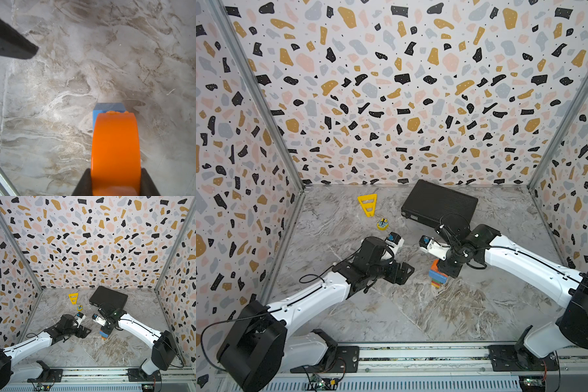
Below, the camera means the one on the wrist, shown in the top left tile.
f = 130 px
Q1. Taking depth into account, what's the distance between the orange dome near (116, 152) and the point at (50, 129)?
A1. Around 6.7 inches.

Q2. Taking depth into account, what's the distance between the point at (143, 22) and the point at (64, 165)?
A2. Around 10.0 inches.

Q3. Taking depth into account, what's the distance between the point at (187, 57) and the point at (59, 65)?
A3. Around 8.1 inches.

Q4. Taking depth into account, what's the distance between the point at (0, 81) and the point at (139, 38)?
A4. Around 8.7 inches.

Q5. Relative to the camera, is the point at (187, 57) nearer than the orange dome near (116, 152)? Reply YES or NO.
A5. NO.

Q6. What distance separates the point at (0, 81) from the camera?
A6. Around 8.9 inches.

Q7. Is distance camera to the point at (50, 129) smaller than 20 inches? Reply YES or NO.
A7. YES.

